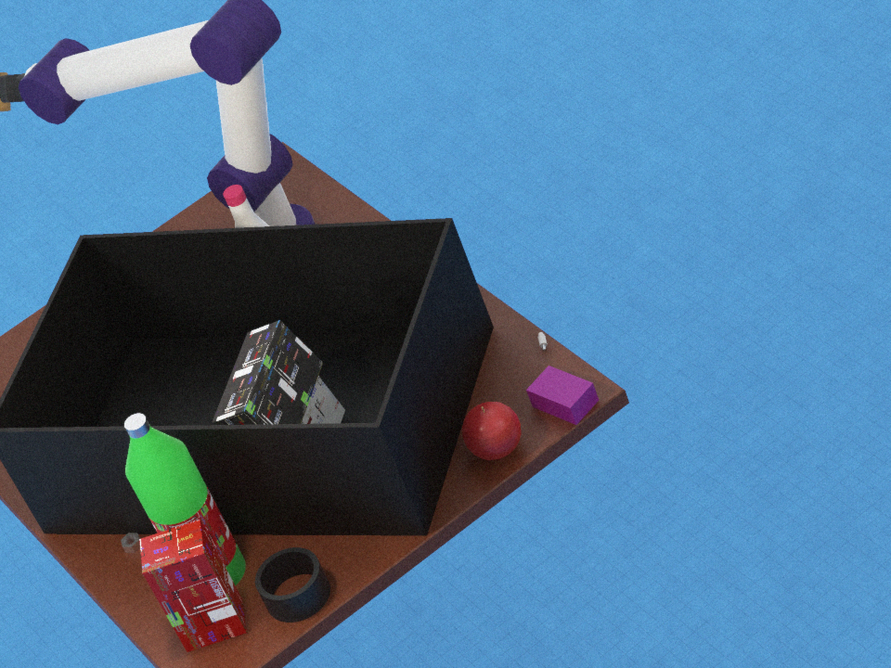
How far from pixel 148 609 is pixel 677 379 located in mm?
1477

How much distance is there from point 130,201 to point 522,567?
155.2 centimetres

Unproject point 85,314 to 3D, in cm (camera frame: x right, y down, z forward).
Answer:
(-53.9, -2.9, 374.2)

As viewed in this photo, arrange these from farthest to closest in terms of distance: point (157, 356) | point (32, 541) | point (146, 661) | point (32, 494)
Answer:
point (32, 541), point (146, 661), point (157, 356), point (32, 494)

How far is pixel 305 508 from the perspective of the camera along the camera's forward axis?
3431 millimetres

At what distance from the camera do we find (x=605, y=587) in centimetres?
432.5

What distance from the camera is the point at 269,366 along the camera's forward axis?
3.429 m

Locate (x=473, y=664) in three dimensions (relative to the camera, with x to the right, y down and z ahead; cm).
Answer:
(4.9, 56.8, 428.6)

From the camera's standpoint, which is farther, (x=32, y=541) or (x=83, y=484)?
(x=32, y=541)

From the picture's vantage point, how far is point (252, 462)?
3385 mm

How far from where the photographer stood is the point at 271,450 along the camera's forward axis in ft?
11.010

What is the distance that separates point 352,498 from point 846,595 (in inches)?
44.48

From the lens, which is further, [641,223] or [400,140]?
[400,140]

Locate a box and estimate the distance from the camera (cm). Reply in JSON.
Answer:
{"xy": [192, 585], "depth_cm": 329.9}

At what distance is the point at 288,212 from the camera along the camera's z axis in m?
3.894

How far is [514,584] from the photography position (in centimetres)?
439.1

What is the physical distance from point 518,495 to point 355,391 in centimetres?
95.0

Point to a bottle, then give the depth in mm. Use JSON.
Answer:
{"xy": [175, 489], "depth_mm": 3302}

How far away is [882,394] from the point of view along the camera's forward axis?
4.463m
